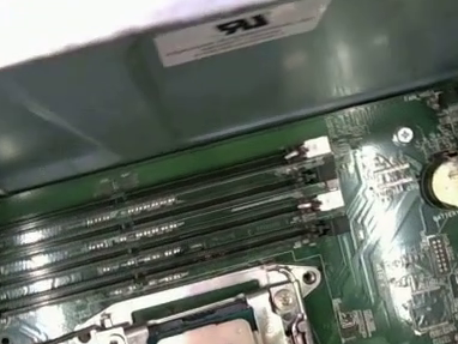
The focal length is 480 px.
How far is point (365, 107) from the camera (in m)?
0.195
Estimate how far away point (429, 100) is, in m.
0.196
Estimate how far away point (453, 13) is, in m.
0.106
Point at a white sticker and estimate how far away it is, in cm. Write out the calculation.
Pixel: (243, 30)
Opposite edges: (157, 52), (326, 9)
Apparent span = sqrt((326 - 157)^2 + (52 - 9)^2) = 174 px
True span ≈ 3.0 cm
Depth = focal length * true span / apparent span = 480 * 3.0 / 174 = 8.3 cm
